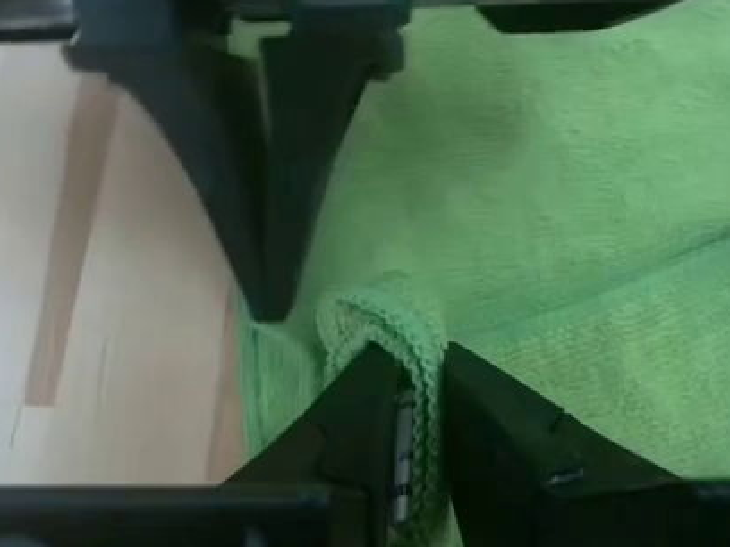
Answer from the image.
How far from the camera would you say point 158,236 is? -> Approx. 17.3 centimeters.
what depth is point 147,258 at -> Approx. 17.1 centimeters.
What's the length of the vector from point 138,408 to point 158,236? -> Approx. 5.1 centimeters.
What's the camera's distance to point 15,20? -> Approx. 12.6 centimeters.
